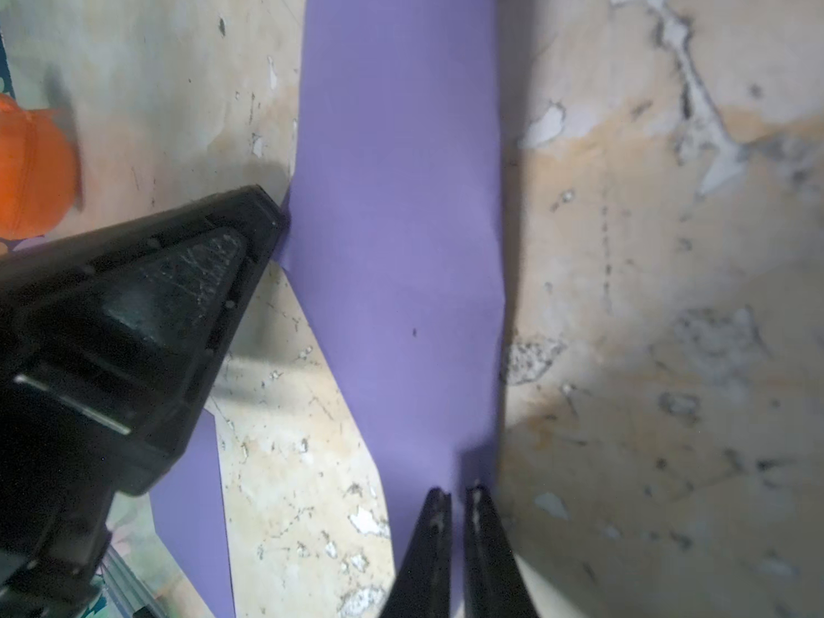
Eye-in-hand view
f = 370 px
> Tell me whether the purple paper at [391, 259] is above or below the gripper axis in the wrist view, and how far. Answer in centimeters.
5.1 up
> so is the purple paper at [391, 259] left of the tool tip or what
Yes.
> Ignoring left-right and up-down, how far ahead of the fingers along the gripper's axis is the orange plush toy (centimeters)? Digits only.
20.1
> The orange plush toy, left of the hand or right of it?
left
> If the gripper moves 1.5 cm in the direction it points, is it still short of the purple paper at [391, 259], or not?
Yes.
